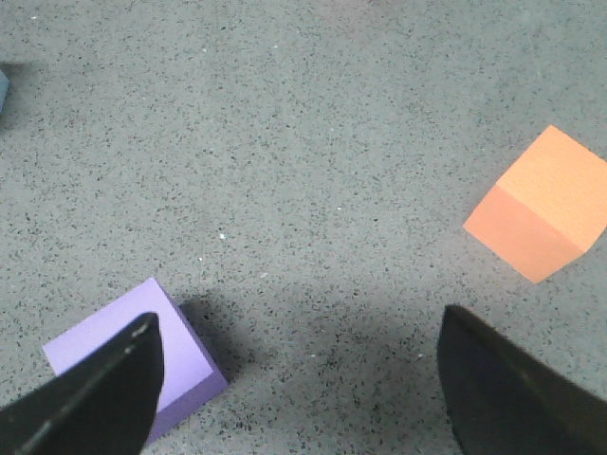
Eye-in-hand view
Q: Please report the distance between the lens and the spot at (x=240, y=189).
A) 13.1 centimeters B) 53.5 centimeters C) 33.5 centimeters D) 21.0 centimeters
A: C)
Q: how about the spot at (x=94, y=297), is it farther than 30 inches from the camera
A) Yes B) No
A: B)
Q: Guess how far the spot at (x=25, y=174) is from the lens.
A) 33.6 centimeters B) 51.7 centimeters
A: A)
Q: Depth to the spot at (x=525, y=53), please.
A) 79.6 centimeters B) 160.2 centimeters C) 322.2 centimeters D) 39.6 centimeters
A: D)
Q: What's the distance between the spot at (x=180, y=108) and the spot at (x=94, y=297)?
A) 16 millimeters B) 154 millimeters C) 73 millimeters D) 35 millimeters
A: B)
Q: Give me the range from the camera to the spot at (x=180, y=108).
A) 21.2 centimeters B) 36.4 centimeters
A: B)
